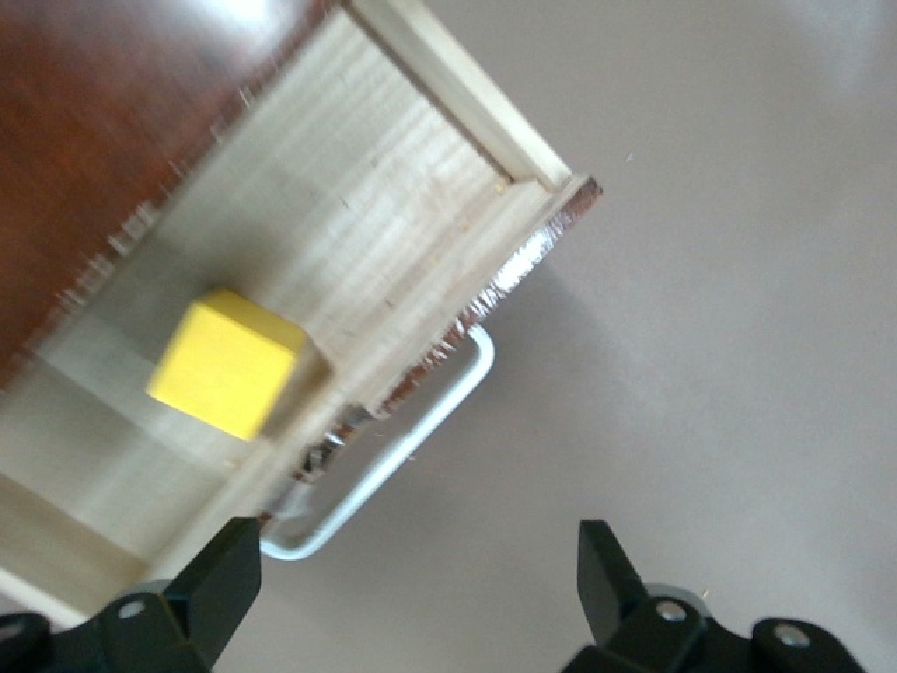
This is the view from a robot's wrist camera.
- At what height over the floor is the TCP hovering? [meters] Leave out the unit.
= 0.268
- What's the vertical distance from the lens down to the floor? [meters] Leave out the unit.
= 0.416
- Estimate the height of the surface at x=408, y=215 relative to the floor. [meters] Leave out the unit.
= 0.120
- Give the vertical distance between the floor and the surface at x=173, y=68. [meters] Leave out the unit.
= 0.210
